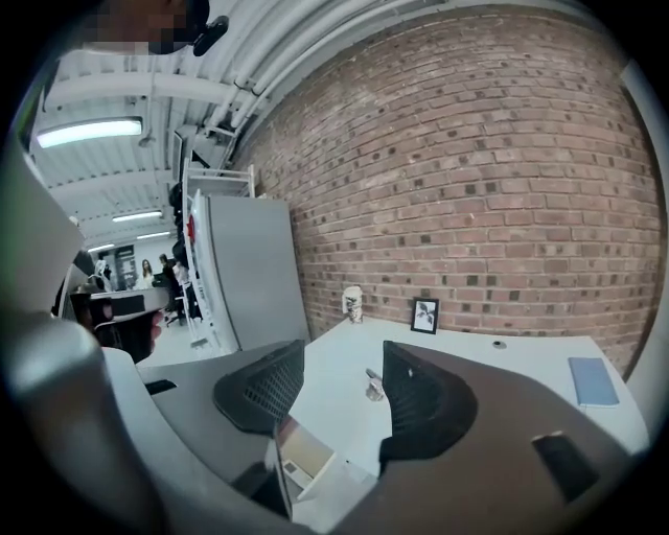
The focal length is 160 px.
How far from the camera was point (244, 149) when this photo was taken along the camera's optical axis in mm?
1447

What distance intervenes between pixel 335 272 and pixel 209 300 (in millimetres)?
790

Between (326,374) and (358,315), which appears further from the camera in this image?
(358,315)

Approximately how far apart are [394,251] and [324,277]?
0.482m

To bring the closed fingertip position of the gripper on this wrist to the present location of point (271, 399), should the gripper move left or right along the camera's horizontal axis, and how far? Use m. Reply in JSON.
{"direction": "left", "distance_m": 0.030}

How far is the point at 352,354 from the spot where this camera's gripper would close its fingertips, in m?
0.536

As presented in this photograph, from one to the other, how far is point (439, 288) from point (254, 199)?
103.8 centimetres

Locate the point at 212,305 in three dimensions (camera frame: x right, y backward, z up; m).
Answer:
(-0.724, -0.723, -0.224)

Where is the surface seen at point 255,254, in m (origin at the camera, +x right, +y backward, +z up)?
(-0.477, -0.804, 0.062)

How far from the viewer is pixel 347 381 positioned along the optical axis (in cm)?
42.6

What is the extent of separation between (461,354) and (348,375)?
1.315 feet

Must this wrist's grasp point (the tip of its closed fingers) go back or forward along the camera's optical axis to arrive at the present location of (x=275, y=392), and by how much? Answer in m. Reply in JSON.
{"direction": "back", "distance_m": 0.040}

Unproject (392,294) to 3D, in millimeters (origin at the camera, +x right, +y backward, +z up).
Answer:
(243, -734, -138)

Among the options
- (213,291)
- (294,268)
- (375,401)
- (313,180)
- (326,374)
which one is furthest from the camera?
(294,268)

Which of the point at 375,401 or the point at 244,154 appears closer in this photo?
the point at 375,401

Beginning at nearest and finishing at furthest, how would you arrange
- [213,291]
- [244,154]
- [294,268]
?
[213,291] → [294,268] → [244,154]

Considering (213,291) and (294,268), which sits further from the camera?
(294,268)

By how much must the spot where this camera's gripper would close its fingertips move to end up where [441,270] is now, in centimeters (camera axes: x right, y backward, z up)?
(41.1, -47.2, 3.5)

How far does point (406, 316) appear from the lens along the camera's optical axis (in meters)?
0.709

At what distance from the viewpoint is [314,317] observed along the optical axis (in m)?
1.145

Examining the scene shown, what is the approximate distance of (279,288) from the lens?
0.928 m

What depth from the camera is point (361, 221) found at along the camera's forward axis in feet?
2.489

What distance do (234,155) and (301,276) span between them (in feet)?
6.616

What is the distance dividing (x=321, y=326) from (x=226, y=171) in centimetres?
148.1

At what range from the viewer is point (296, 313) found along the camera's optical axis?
1.025 meters

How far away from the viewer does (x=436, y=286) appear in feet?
1.977

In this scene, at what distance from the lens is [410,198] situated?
0.598 meters
